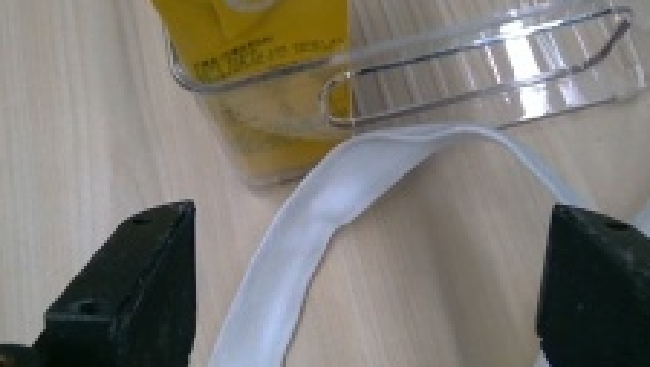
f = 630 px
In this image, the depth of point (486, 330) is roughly 8.0 inches.
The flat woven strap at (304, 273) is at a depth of 8.3 inches.
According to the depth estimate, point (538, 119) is 9.0 inches from the camera.
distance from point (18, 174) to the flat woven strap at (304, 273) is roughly 4.6 inches
